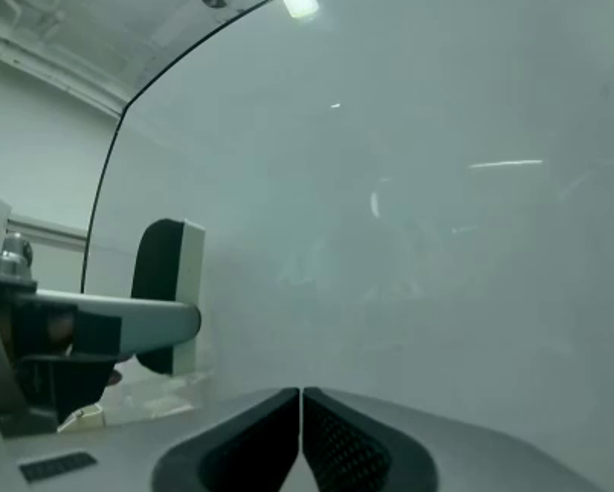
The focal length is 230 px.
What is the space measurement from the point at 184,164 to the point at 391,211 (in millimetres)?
244

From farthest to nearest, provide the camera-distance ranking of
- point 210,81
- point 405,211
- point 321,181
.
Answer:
point 210,81
point 321,181
point 405,211

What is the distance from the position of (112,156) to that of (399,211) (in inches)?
23.83

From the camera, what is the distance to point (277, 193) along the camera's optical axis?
0.183 m

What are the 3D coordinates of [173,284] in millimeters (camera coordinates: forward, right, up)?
(137, -88, -24)

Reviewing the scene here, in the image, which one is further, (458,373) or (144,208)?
(144,208)

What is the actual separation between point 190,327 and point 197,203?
14.0cm

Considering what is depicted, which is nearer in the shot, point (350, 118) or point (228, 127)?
point (350, 118)

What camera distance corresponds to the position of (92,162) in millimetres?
1467

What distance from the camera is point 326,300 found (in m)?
0.146

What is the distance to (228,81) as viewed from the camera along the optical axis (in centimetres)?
27.0

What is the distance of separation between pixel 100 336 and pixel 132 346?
0.018m

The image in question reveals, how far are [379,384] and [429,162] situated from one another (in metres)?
0.143

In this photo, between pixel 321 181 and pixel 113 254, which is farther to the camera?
pixel 113 254

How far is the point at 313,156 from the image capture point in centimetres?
17.8

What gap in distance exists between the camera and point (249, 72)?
10.01 inches

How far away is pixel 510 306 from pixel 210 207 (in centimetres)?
24.6

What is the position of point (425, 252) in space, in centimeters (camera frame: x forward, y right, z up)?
(12.8, 6.9, -0.3)

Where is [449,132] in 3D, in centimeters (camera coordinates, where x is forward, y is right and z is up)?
(14.0, 9.8, 8.0)

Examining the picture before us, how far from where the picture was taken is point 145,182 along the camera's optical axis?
0.293 m

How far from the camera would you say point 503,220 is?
11.4 centimetres

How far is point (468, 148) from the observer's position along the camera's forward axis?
13.2 cm

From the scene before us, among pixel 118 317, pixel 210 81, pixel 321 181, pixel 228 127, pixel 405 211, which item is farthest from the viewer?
pixel 210 81
